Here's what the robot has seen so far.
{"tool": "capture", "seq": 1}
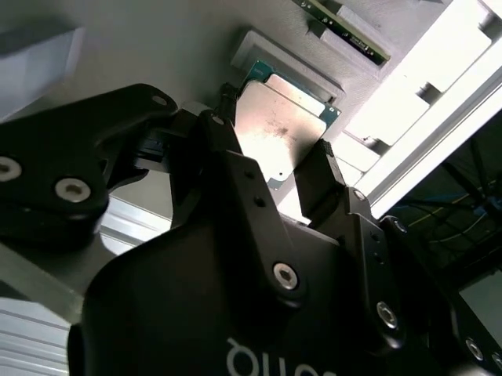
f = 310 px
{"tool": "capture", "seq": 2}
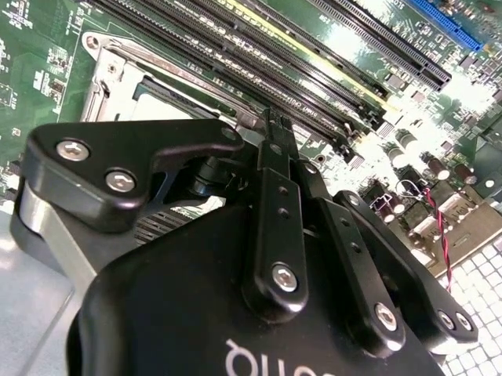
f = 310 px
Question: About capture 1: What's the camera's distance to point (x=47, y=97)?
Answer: 6.6 in

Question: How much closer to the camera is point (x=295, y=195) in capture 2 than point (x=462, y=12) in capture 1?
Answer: 2.1 in

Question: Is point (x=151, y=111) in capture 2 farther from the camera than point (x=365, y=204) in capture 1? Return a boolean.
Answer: True

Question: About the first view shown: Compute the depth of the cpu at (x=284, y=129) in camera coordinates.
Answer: 5.8 in

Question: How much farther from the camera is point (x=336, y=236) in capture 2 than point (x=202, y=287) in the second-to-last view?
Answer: 1.0 in

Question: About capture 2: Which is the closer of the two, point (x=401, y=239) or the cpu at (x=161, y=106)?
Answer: The cpu at (x=161, y=106)

